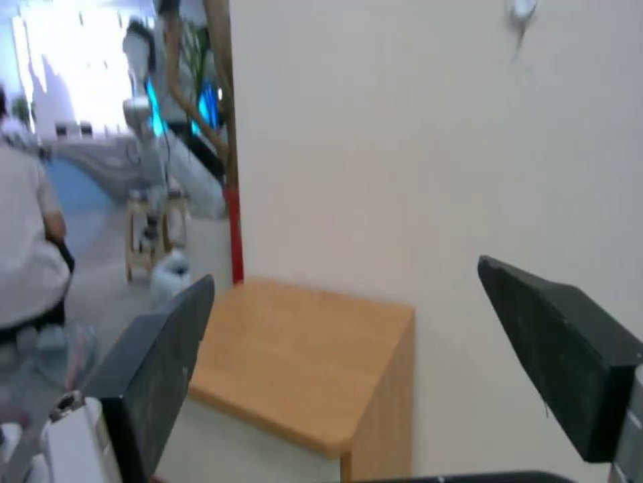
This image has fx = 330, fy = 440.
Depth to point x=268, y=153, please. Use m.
0.729 meters.
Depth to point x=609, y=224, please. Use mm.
481 millimeters.
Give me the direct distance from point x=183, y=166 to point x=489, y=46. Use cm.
150.3 centimeters.
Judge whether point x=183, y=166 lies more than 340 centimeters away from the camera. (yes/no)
No.
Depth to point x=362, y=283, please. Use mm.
673 millimeters.
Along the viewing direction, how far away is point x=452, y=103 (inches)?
21.6 inches.
